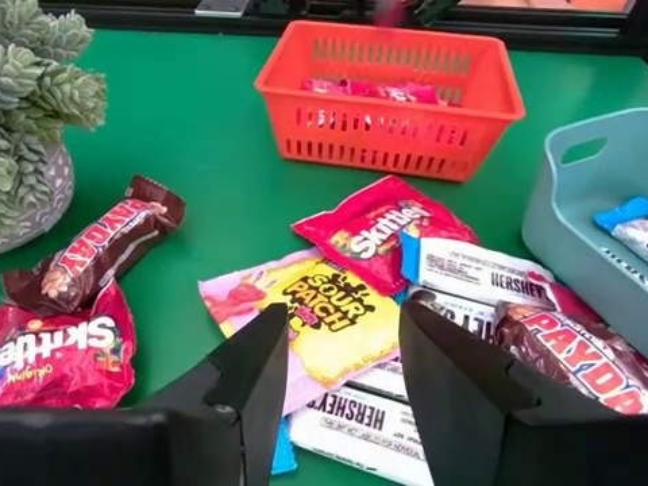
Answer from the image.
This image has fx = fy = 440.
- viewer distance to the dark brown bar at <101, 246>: 20.8 cm
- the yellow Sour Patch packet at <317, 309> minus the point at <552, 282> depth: -3.0 cm
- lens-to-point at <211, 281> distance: 21.1 cm
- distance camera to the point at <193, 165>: 29.1 cm
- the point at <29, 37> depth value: 17.2 cm
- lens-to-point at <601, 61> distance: 44.3 cm
